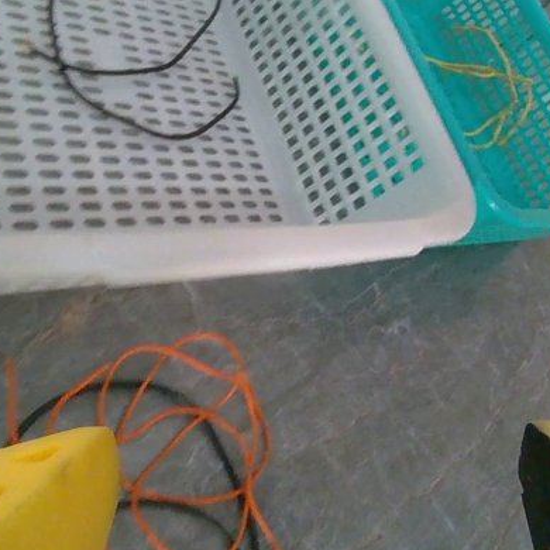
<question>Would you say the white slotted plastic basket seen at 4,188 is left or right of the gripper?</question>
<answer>Left.</answer>
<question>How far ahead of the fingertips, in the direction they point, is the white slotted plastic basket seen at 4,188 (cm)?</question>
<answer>17.0 cm.</answer>
